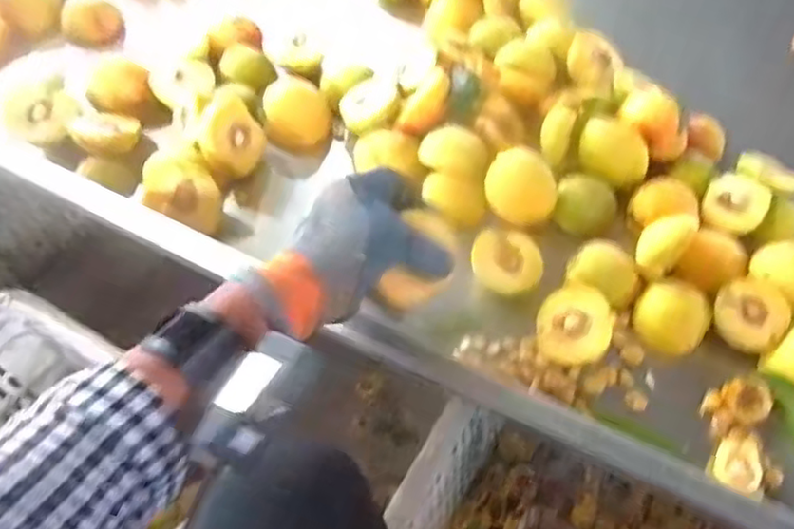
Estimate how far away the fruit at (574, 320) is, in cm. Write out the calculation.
Opposite edges: (574, 285), (574, 367)
Real size: about 6.4 cm
Size in pixels = 367 - 285 = 82 px
Focal length: about 650 px
Distance = focal length * real size / size in pixels = 650 * 6.4 / 82 = 50.7 cm
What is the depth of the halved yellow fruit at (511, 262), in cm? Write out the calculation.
Opposite edges: (470, 263), (544, 263)
Real size: about 6.2 cm
Size in pixels = 544 - 470 = 74 px
Distance = focal length * real size / size in pixels = 650 * 6.2 / 74 = 54.5 cm
